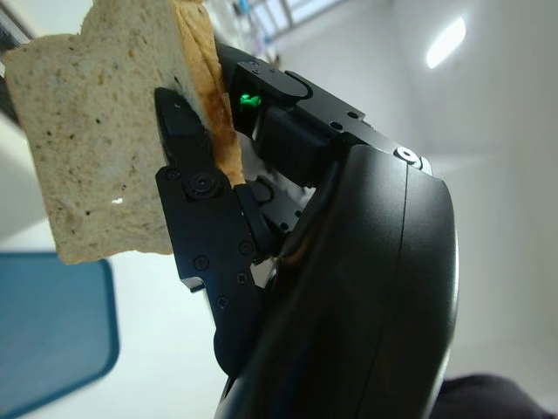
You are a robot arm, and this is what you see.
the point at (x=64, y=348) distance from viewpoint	0.32 m
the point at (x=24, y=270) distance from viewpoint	0.31 m
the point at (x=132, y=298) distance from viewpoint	0.45 m
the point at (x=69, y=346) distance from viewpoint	0.33 m
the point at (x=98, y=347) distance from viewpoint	0.36 m
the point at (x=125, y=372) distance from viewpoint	0.39 m
